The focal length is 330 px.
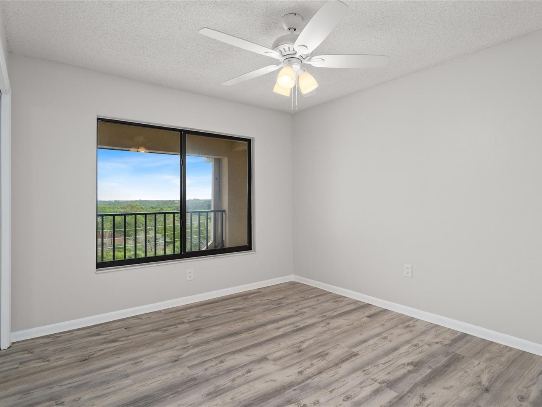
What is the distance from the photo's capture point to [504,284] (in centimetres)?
265

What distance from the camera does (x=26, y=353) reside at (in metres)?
2.66

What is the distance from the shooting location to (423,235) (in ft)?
10.6

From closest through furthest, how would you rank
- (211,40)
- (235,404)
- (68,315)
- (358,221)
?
(235,404) → (211,40) → (68,315) → (358,221)

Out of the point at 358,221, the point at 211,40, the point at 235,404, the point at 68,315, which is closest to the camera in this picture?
the point at 235,404

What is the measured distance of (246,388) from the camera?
2.12 metres

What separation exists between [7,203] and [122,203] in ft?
4.18

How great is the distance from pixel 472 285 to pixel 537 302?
47 cm

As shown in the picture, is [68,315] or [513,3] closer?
[513,3]

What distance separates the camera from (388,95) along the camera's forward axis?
351 cm

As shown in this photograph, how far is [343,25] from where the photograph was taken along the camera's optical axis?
2.38 m

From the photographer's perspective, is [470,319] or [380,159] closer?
[470,319]

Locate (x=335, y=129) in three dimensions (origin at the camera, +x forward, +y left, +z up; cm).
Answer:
(415, -81, 93)

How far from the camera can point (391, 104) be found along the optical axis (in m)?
3.49

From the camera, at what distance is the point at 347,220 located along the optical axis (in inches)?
158

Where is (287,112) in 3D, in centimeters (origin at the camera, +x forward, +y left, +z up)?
(478, -23, 130)

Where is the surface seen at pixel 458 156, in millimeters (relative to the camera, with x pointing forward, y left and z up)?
(2935, -1692, 425)

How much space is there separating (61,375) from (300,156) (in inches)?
138

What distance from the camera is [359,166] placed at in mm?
3858

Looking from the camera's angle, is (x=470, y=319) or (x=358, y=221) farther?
(x=358, y=221)

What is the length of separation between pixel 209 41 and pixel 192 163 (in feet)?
5.73

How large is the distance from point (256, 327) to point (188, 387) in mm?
1041

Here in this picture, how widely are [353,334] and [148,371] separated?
167cm
